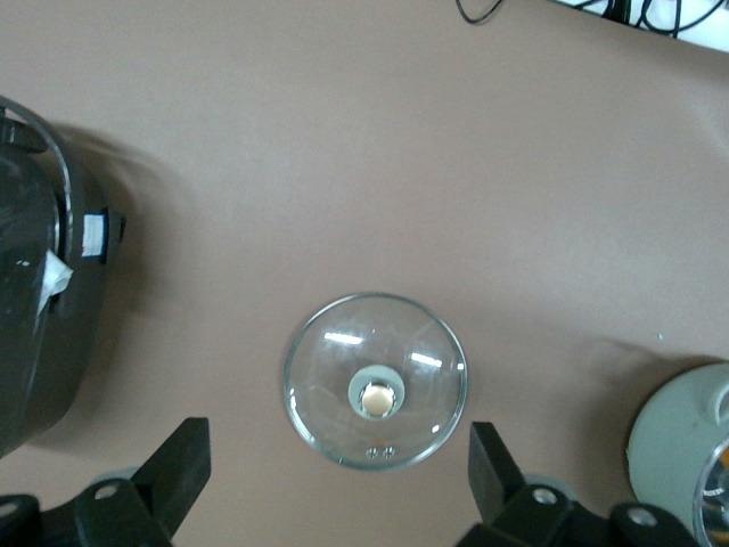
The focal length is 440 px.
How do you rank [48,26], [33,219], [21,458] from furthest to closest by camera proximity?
[21,458], [48,26], [33,219]

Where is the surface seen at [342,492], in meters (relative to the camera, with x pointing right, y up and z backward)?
(-0.035, -0.293, -0.600)

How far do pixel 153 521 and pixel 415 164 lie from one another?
51.9 centimetres

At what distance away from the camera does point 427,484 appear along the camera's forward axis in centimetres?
60.1

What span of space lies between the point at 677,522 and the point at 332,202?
0.502 meters

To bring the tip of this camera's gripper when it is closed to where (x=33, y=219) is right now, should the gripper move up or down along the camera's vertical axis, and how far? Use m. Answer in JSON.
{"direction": "up", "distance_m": 0.117}

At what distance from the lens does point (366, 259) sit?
0.570 metres

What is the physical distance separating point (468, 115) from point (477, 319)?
10.28 inches

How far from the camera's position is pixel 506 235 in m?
0.570

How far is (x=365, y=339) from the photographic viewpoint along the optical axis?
1.902 feet

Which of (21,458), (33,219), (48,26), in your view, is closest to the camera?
(33,219)

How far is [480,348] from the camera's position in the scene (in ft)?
1.917

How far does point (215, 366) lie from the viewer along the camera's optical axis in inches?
22.82

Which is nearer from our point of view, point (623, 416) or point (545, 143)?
point (545, 143)

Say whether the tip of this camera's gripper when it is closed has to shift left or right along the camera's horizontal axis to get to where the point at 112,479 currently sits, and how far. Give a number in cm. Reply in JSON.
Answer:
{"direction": "left", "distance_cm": 5.3}

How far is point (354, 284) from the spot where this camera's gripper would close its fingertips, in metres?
0.412

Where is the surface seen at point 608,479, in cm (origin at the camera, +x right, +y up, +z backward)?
(33.2, -27.7, -60.4)

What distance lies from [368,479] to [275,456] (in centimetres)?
13.0

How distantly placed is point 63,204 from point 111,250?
0.311 feet

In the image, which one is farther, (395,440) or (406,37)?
(395,440)

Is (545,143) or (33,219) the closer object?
(33,219)

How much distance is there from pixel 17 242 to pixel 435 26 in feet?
1.671

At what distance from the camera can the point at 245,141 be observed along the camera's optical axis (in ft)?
1.811

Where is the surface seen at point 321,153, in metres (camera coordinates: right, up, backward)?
(-0.058, 0.157, -0.555)

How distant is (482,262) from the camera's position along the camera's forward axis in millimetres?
573

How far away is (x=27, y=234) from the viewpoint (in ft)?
1.312

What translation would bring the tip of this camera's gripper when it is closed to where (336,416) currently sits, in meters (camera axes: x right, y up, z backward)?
(-0.032, -0.122, -0.425)
